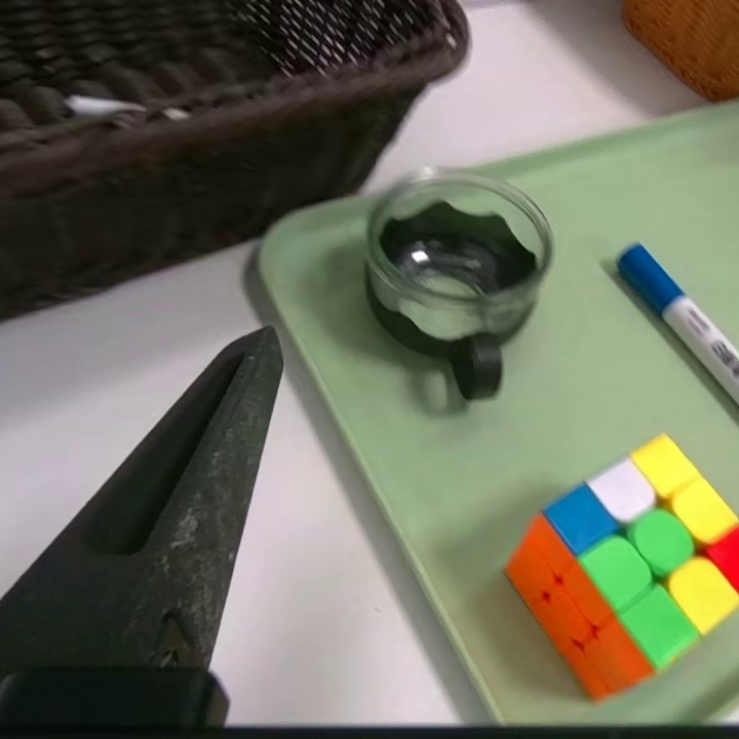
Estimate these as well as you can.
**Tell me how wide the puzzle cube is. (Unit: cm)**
5.4 centimeters

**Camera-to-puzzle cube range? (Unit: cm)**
19.4 centimeters

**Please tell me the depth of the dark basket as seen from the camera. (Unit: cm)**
20.3 centimeters

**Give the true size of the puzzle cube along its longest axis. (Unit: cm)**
7.6 centimeters

